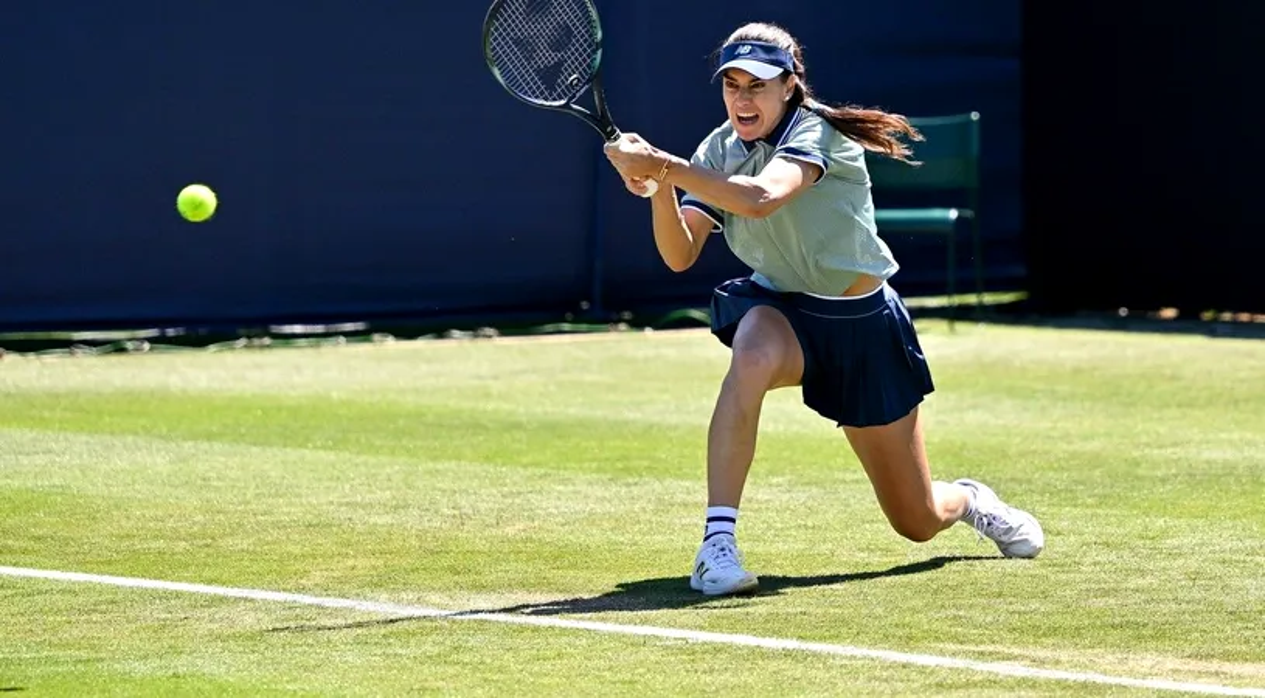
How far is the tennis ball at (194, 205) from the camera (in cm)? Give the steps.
Edge pixels: (175, 203), (218, 203)
True span ≈ 18.9 cm
Apparent span = 218 - 175 = 43 px
Focal length ≈ 4490 px
Distance = focal length · true span / apparent span = 4490 · 18.9 / 43 = 1973.5 cm
